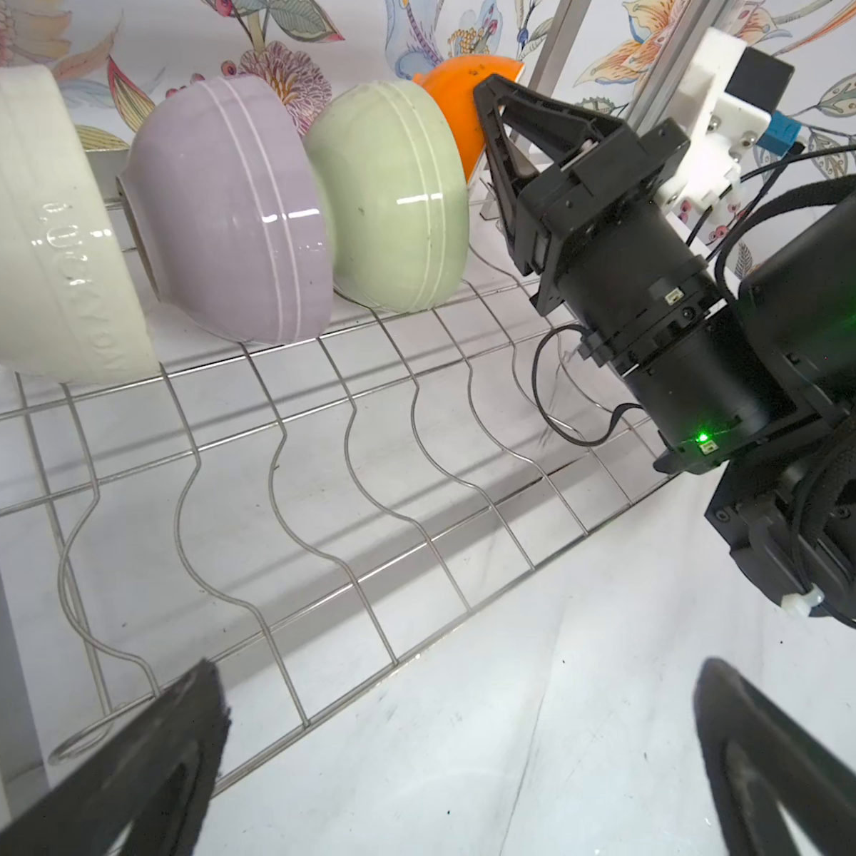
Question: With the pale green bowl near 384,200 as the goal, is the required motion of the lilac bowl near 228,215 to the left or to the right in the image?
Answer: right

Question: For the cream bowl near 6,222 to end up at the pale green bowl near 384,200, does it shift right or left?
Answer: right

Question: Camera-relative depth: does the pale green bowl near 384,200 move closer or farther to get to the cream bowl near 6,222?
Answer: closer

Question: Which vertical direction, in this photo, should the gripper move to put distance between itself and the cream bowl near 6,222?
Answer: down

